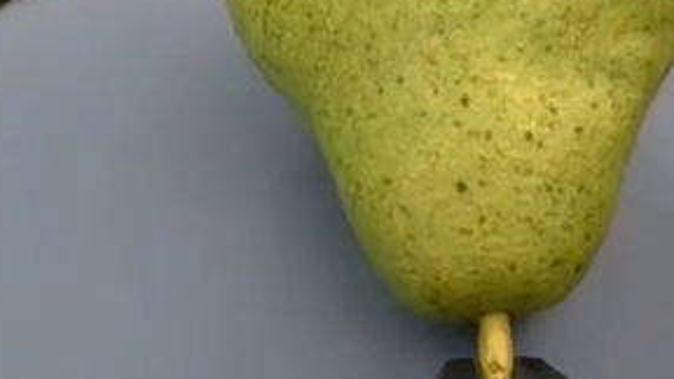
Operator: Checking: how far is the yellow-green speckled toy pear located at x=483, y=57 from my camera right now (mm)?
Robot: 96 mm
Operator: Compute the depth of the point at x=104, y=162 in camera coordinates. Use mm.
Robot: 139 mm
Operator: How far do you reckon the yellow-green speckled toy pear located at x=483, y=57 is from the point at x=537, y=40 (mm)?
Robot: 7 mm
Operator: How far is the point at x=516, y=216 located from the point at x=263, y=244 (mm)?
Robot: 48 mm
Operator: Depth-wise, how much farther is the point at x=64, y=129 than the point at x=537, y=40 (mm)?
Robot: 49 mm
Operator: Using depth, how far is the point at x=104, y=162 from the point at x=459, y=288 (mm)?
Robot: 71 mm
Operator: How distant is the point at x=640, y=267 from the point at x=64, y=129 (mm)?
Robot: 107 mm
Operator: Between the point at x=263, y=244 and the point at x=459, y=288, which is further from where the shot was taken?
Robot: the point at x=263, y=244
